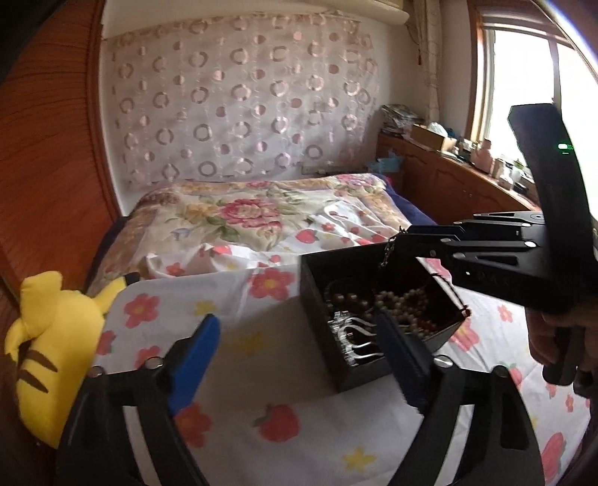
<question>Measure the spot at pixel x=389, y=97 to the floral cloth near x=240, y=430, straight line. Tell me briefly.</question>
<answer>~95.7 in</answer>
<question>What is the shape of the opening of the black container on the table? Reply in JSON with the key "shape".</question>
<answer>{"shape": "rectangular"}</answer>
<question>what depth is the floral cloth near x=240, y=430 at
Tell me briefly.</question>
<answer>Around 5.6 in.</answer>
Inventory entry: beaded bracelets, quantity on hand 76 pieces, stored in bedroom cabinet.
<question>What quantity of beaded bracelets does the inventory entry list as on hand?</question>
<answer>76 pieces</answer>
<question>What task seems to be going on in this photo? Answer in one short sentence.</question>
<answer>A hand-held gripper seems to be moving beaded jewelry into or out of a black box.</answer>
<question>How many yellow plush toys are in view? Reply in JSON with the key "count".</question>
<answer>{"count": 1}</answer>
